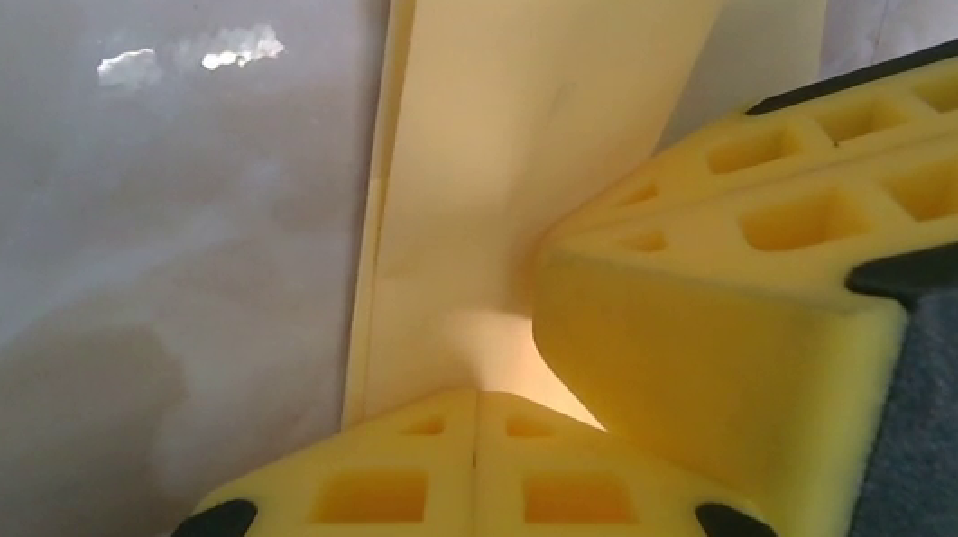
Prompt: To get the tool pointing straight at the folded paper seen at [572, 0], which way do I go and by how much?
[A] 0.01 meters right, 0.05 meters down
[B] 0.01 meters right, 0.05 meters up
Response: B

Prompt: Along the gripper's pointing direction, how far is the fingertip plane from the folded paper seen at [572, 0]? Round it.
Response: 0.02 meters.

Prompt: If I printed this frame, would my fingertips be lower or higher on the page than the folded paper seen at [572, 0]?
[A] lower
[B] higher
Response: A

